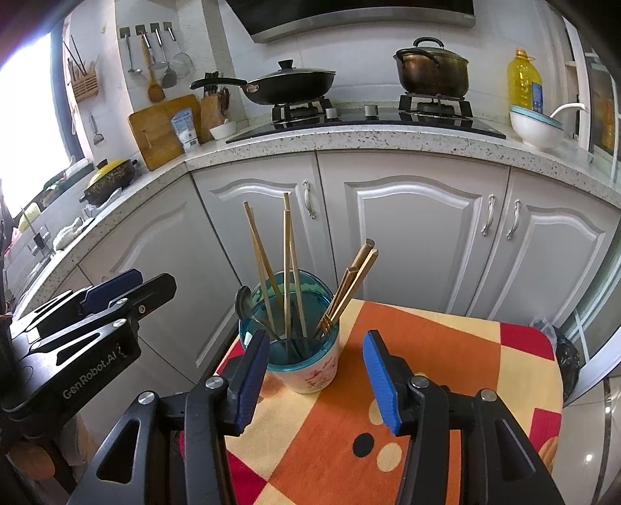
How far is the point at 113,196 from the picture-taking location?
0.545 meters

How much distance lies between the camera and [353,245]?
2.150 feet

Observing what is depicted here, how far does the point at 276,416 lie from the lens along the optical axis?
11.87 inches

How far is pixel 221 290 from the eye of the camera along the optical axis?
0.919 m

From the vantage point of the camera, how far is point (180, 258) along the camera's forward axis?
27.81 inches

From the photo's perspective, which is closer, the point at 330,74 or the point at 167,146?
the point at 330,74

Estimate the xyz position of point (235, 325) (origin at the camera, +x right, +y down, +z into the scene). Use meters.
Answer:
(-0.349, 0.226, 1.032)

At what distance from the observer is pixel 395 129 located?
0.397 meters

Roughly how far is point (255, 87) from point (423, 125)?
491 millimetres

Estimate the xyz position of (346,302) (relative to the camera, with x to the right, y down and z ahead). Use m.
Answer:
(0.030, 0.024, 0.218)

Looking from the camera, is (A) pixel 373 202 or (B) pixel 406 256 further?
(B) pixel 406 256

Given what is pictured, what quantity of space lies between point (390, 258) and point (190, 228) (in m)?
0.642

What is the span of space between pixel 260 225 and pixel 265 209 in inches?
2.69

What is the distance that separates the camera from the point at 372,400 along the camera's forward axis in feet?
0.971

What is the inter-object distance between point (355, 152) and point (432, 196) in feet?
0.640

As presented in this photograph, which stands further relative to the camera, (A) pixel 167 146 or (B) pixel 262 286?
(A) pixel 167 146

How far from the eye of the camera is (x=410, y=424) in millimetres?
66

